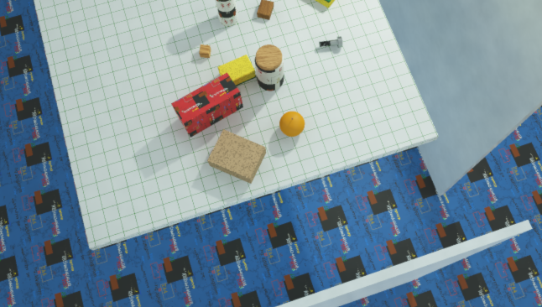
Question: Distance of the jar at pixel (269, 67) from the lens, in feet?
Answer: From where the picture was taken, the jar at pixel (269, 67) is about 4.4 feet away.

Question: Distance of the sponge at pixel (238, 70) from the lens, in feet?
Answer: From where the picture was taken, the sponge at pixel (238, 70) is about 4.7 feet away.

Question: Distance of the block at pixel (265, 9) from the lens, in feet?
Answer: From where the picture was taken, the block at pixel (265, 9) is about 5.0 feet away.

